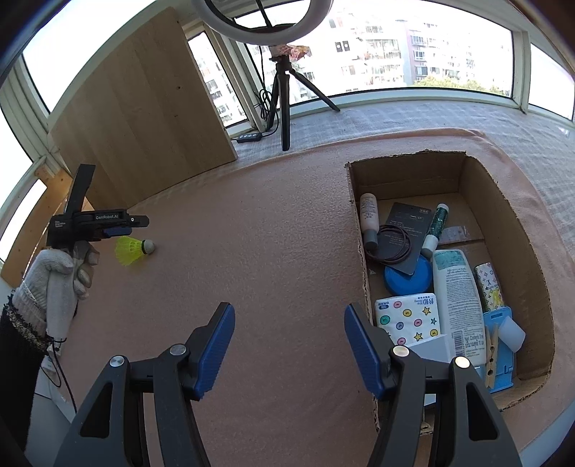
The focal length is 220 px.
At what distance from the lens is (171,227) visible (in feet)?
1.252

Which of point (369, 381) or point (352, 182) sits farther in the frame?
point (352, 182)

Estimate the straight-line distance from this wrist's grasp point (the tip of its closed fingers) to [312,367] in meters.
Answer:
0.095

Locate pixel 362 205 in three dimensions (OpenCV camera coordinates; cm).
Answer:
(8.3, -4.9, 23.6)

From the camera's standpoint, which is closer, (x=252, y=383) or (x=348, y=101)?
(x=252, y=383)

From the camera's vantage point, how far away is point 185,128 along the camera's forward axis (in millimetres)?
383

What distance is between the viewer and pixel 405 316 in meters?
0.151

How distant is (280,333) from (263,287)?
0.194 feet

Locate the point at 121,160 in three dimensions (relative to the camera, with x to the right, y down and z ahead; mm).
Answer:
(-432, -231, 418)

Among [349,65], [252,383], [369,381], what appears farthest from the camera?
[349,65]

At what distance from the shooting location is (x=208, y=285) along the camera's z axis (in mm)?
276

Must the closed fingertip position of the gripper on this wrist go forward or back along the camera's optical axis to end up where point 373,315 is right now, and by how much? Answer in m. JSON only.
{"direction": "forward", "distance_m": 0.036}

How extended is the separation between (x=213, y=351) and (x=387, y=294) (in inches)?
6.72

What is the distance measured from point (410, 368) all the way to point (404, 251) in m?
0.161

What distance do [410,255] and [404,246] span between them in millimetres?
12

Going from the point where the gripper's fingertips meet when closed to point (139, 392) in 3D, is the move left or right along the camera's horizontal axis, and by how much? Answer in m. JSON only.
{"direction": "left", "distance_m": 0.059}

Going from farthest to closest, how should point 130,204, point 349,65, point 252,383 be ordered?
point 130,204 > point 349,65 > point 252,383

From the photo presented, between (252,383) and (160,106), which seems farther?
(160,106)

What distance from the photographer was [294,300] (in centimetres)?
23.0

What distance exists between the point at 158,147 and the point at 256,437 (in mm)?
557

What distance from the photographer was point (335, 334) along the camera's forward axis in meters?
0.197

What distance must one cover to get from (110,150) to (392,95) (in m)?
0.745

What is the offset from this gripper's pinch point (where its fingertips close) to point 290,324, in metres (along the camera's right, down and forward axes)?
(0.001, 0.040, 0.087)

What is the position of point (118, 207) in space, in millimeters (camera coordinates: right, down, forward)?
(-523, -129, 527)

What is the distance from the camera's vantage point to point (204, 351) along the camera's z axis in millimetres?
74

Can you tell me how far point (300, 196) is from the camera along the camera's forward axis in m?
0.314

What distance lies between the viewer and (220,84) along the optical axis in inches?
16.65
